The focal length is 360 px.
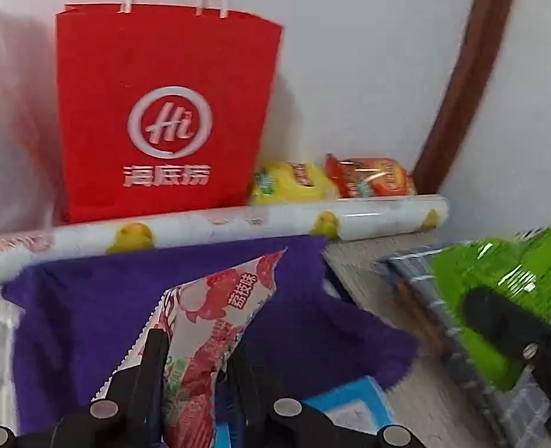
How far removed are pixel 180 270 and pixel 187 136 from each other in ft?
0.478

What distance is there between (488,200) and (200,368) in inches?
28.72

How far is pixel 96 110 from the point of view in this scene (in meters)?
0.305

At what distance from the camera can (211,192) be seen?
1.411 feet

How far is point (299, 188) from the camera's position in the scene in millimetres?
531

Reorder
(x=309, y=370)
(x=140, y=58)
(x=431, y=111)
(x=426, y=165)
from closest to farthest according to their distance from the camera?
(x=140, y=58) < (x=309, y=370) < (x=431, y=111) < (x=426, y=165)

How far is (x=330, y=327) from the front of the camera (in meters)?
0.384

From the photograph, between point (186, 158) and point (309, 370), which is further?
point (186, 158)

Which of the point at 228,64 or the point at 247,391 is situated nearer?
the point at 247,391

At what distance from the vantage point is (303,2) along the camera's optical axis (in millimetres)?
432

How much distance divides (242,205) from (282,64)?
21.4cm

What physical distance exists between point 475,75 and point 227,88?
0.548 metres

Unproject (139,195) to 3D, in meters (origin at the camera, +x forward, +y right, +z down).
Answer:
(0.391, -0.154, -0.034)

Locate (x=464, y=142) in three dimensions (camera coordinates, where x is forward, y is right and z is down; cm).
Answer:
(68.3, 41.2, -17.3)

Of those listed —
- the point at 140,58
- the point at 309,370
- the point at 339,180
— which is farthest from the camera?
the point at 339,180

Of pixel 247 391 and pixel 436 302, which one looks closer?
pixel 247 391

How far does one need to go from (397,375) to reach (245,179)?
0.936 ft

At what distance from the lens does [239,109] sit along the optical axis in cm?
37.7

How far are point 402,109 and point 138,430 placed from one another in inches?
27.57

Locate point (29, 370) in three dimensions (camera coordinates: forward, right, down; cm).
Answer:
(21.2, -18.4, 11.4)

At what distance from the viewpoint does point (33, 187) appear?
1.069ft

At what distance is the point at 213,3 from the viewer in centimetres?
38.6

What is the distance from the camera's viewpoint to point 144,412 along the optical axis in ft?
0.221
